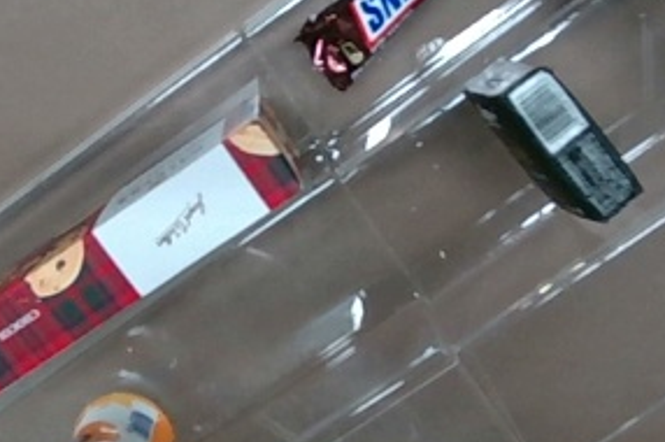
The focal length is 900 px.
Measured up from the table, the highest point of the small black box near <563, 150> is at 15 cm.
